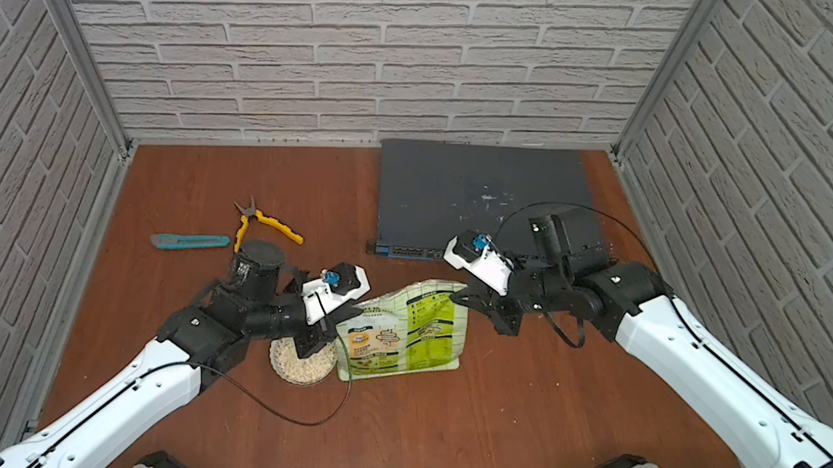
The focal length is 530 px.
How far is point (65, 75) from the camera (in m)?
1.04
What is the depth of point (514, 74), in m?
1.12
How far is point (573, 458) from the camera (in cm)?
82.1
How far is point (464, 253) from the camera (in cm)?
67.0
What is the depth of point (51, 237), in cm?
98.9
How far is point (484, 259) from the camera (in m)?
0.67
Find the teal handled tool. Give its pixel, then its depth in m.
(161, 241), 1.047 m
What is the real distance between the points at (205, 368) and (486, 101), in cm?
86.6
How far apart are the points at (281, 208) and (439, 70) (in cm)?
44.6
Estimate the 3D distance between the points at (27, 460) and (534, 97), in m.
1.09
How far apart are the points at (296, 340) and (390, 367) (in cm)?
21.7
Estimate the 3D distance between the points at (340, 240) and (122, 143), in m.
0.59
